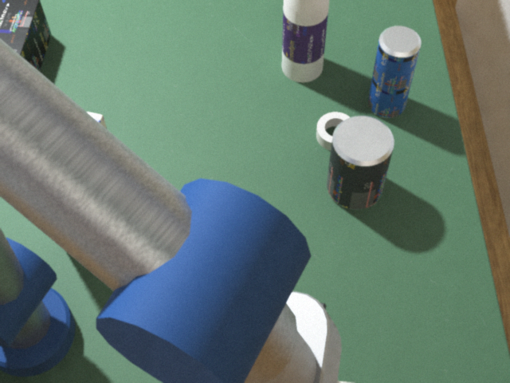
Operator: Is point <24, 48> less than 70 centimetres from the camera?
Robot: No.
Operator: How far is the can located at <358, 161> from me, looking through this camera?
Robot: Roughly 91.0 centimetres.
Operator: Depth-wise, which is further back, point <68, 154> or point <192, 154>?
Robot: Point <192, 154>.
Operator: Can you tell how far point <194, 211> is from the camera?
Robot: Roughly 38.7 centimetres.
